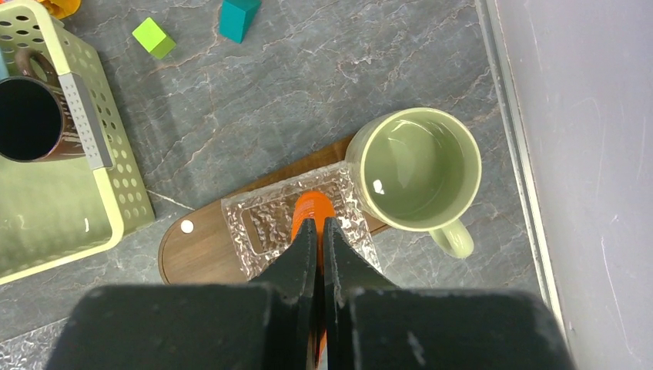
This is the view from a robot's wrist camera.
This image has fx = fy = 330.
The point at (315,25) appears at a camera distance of 35 cm.
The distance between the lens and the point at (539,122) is 37 cm.
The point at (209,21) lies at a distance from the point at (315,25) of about 11 cm.
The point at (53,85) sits 28 cm from the camera.
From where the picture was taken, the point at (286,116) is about 35 cm away.
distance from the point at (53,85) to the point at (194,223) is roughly 17 cm
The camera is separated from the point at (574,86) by 31 cm.
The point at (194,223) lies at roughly 33 cm from the camera.
